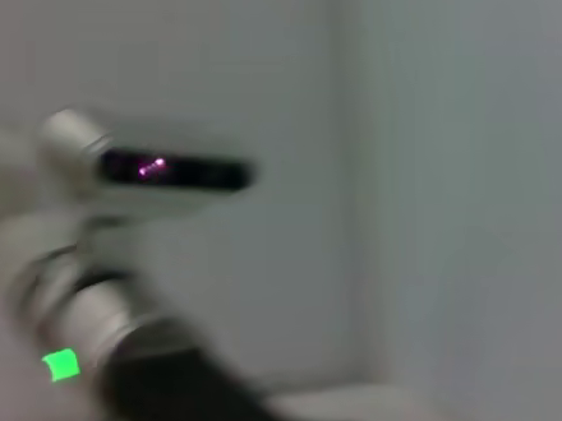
What is the distance between the camera and the spot at (510, 31)?
56.9 centimetres
Could you work out the distance between the spot at (492, 280) and the spot at (379, 169)?
17.0 centimetres
What depth does the camera see the spot at (379, 169) at?
73.3 centimetres
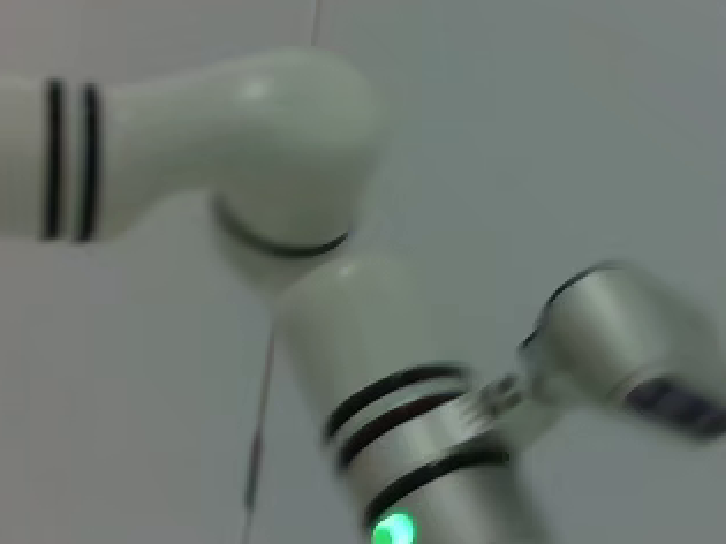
What is the distance between the camera and the spot at (397, 88)?
72.5 centimetres
Could you work out the distance between the spot at (67, 436) and the spot at (397, 88)?
24.3 centimetres
What depth does the camera see the spot at (554, 93) at?
73.9 centimetres
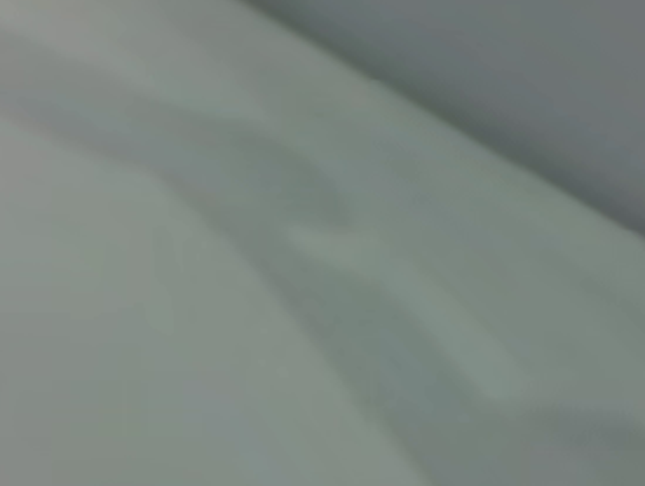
What is the distance between the camera and the spot at (177, 137)?
43.8 centimetres
Could you work out the distance between the spot at (200, 57) and the spot at (566, 221)?
19.0 centimetres
What depth does the camera see the spot at (566, 221) at?
61.2 centimetres
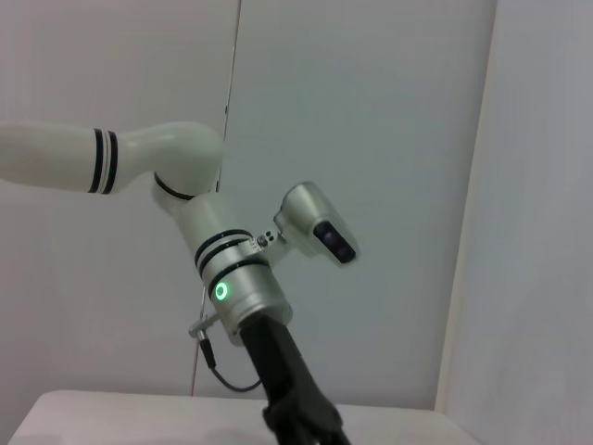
What is the distance between the camera and the spot at (37, 413)?
62.5 centimetres
Could you work out the distance between the spot at (37, 413) and the spot at (566, 284)?
59.3 centimetres
What depth does the camera see the spot at (397, 18) at?
74.0 centimetres
